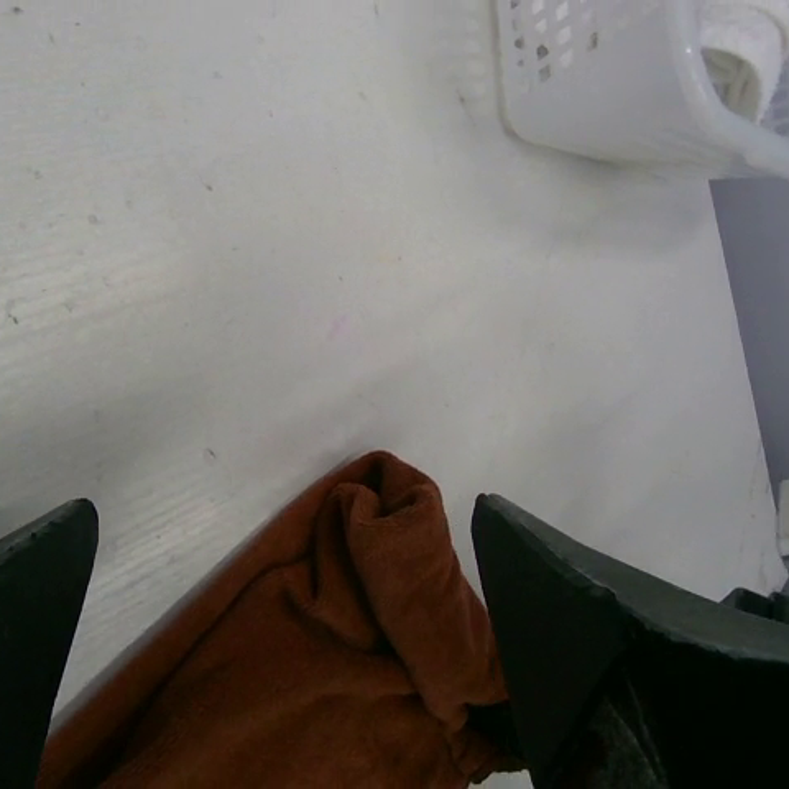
**Which way should I jog the tool to line it up with the white basket at column 604, row 74, left or right?**
Right.

**What's the along-axis gap between the gripper tips and the white basket at column 604, row 74?**
19.3 cm.

**Test item: indicate whether the brown towel at column 327, row 664 is located left or right of the gripper.**
Right.

